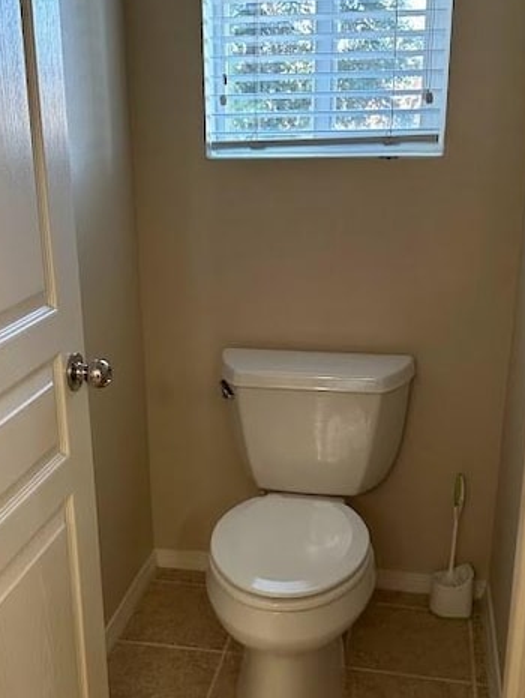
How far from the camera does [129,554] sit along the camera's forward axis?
7.99 feet

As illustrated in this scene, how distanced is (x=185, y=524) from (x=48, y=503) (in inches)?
49.7

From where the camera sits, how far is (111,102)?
222 cm

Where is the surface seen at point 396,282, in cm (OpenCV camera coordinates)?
(35, -17, 234)

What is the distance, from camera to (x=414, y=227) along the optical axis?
2.30 metres

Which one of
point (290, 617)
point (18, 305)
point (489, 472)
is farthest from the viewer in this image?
point (489, 472)

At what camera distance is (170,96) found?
7.66ft

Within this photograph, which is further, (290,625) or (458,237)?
(458,237)

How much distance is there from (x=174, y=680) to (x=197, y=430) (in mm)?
736

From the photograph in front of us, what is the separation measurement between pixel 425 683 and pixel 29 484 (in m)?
1.28

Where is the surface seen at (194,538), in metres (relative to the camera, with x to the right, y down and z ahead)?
(-0.21, 0.59, 2.65)

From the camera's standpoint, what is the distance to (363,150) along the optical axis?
2.29 meters

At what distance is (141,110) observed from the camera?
2.36 m

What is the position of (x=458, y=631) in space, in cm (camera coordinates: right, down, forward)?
(54, 78, 236)

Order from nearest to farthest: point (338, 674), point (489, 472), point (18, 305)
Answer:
point (18, 305), point (338, 674), point (489, 472)

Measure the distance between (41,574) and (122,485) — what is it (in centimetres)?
97

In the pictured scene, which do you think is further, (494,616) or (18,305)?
(494,616)

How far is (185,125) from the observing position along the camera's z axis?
7.70 feet

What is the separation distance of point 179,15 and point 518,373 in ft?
4.06

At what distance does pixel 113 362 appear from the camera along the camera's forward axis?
226 cm

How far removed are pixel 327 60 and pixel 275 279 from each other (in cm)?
57

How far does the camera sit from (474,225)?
7.45 ft

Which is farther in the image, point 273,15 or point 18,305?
point 273,15
